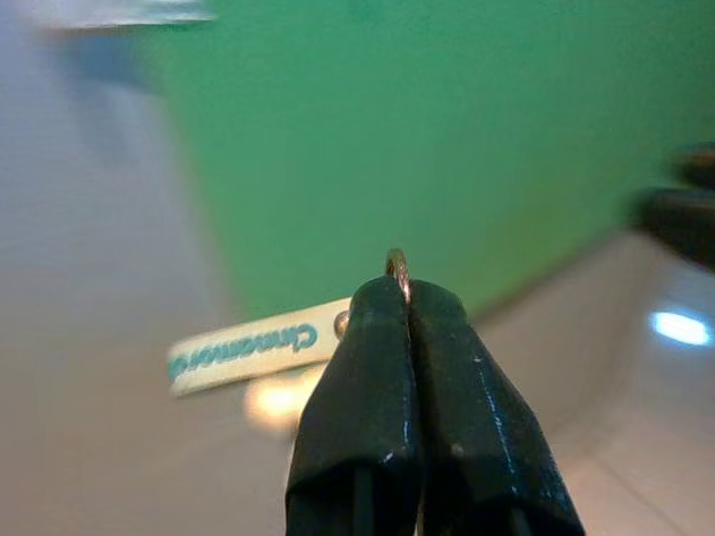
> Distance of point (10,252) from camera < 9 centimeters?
no
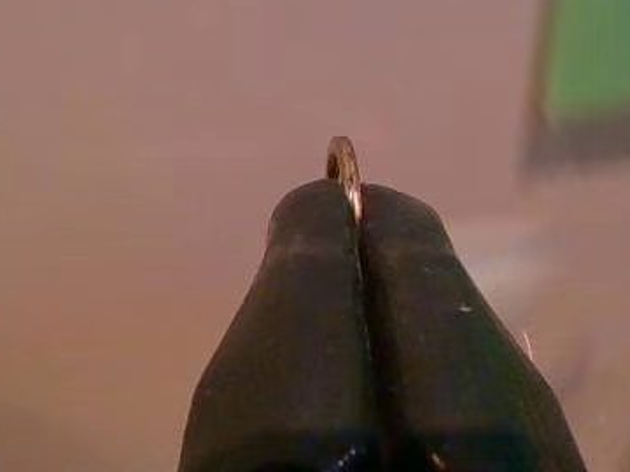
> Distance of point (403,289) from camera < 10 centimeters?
yes
